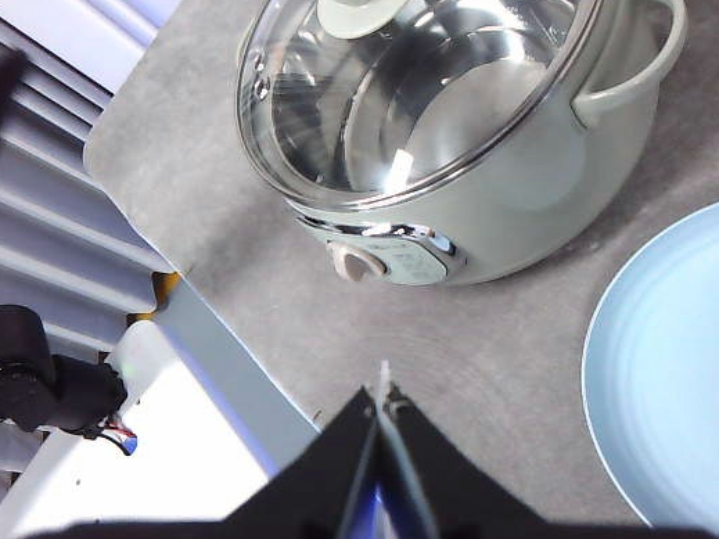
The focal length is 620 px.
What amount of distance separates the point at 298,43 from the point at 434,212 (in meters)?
0.184

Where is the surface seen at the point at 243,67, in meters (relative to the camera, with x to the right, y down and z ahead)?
(-0.080, -0.139, 0.437)

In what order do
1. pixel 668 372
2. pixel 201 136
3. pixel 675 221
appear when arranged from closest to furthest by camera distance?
pixel 668 372 → pixel 675 221 → pixel 201 136

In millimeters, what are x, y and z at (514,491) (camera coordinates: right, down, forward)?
(92, 132, 366)

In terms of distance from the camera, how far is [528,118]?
29.3cm

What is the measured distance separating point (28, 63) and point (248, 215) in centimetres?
26.9

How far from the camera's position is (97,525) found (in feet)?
0.189

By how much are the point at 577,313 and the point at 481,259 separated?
0.073 m

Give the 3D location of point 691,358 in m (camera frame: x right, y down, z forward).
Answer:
(0.179, 0.048, 0.332)

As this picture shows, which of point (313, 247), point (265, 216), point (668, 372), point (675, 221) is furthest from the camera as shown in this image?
point (265, 216)

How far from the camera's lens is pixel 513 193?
1.071ft

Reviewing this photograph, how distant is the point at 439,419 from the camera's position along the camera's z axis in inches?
16.14

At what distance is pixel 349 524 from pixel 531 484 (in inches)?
12.12

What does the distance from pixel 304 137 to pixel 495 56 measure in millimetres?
154

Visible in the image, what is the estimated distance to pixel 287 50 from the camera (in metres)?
0.437

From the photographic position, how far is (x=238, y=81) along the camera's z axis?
435mm

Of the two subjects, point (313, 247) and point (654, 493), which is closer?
point (654, 493)

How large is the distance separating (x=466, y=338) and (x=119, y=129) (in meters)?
0.556

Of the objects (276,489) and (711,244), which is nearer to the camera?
(276,489)

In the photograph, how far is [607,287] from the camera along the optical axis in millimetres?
379

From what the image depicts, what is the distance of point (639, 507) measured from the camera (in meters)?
0.305

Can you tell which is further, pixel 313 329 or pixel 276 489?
pixel 313 329

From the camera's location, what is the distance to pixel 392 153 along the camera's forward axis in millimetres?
488
